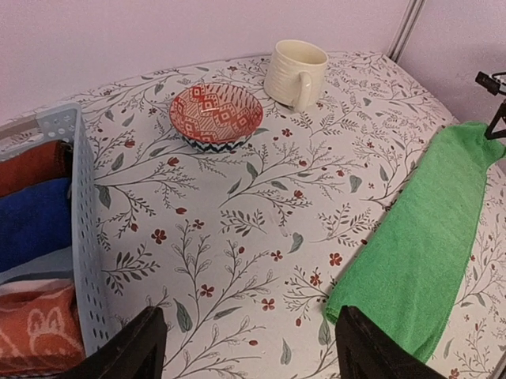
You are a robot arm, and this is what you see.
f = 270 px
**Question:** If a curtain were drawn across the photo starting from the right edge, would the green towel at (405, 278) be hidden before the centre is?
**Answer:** yes

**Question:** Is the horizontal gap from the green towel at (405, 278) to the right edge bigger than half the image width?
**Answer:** no

